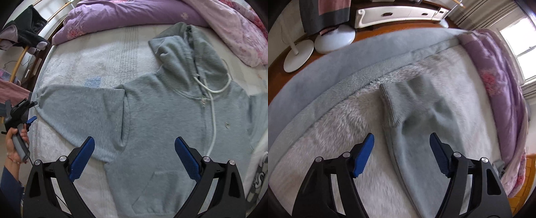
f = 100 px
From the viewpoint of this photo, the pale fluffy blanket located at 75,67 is 305 millimetres away.
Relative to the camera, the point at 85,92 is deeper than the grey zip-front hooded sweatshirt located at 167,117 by 45 millimetres.
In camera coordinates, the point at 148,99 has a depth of 244 millimetres.
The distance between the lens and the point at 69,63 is 316 millimetres.
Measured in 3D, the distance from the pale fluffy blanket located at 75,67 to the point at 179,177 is 461 millimetres.
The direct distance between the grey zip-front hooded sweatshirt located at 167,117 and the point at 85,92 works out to 232 millimetres.
